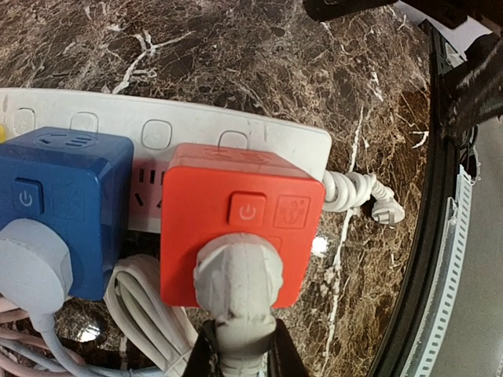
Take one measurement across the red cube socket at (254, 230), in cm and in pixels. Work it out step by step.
Physical size ≈ 5.7 cm
Edge pixels: (161, 223), (314, 235)
Size in the image = sqrt((314 - 161)^2 + (235 - 223)^2) = 153 px
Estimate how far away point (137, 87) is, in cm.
19.9
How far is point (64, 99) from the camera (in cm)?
11.8
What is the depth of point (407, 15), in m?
0.38
